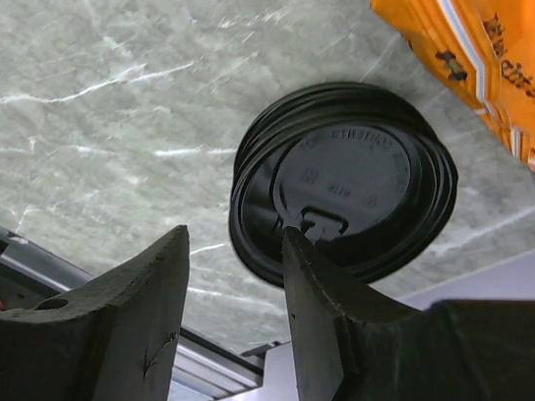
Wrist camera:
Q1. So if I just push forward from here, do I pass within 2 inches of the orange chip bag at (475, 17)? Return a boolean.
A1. false

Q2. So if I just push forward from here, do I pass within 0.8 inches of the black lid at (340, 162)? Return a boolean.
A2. false

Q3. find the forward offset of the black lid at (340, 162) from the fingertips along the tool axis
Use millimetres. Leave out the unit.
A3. 28

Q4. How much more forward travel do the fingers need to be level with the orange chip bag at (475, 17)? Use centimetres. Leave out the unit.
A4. 1.9

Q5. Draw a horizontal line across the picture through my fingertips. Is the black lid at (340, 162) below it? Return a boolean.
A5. false

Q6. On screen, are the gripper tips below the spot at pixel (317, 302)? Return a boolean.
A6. false

